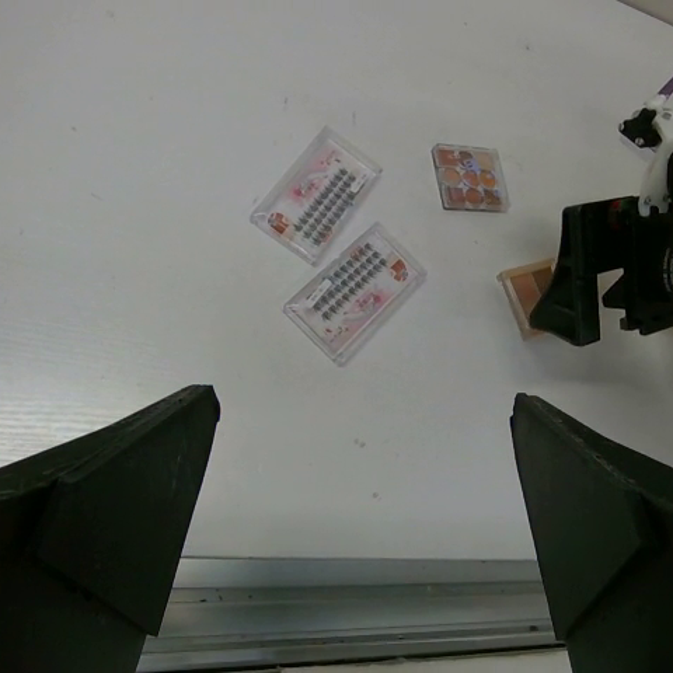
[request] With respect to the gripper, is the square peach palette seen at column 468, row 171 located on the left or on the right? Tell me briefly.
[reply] Right, that's it.
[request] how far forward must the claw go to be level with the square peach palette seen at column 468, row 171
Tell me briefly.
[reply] 0.390 metres along the approach axis.
